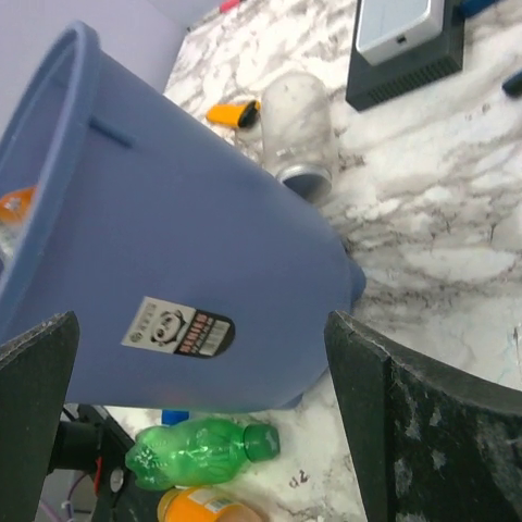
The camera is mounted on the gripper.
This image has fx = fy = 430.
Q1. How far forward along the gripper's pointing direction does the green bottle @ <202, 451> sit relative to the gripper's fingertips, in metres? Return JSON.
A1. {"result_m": 0.036}

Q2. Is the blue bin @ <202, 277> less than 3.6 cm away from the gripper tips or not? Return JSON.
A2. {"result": false}

